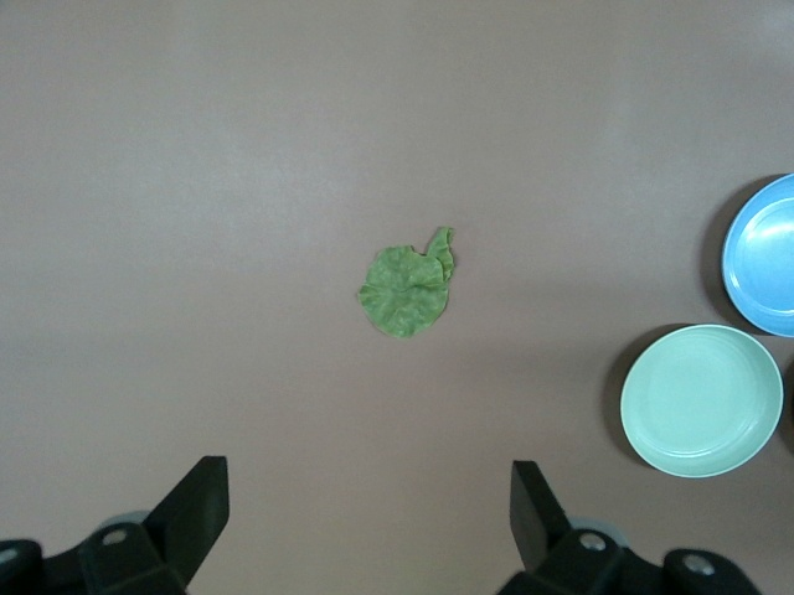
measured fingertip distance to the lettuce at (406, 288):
445 millimeters
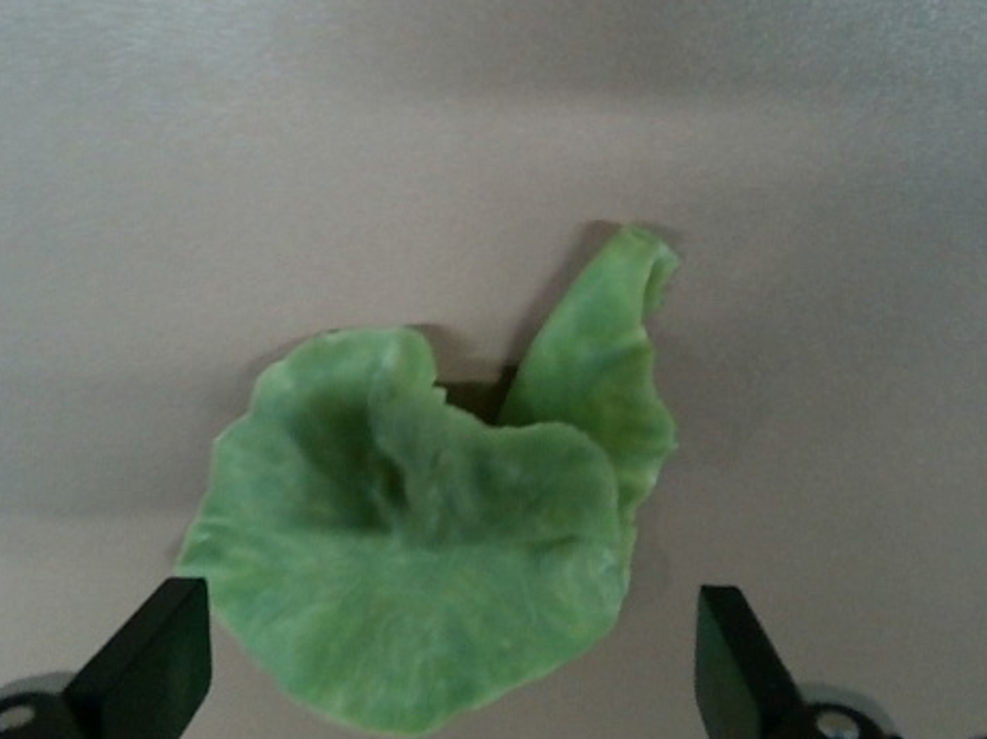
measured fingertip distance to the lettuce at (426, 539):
19 millimeters
